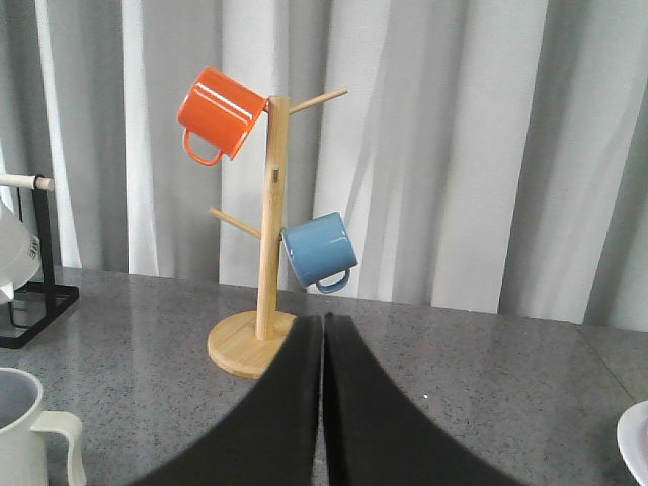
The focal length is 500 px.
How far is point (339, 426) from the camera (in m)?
0.08
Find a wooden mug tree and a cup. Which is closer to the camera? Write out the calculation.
Wooden mug tree: at (246, 339), depth ≈ 58.6 cm
Cup: at (320, 252), depth ≈ 53.0 cm
Comparison: 53.0 < 58.6
Closer: cup
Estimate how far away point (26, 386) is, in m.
0.36
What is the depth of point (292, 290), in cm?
74.3
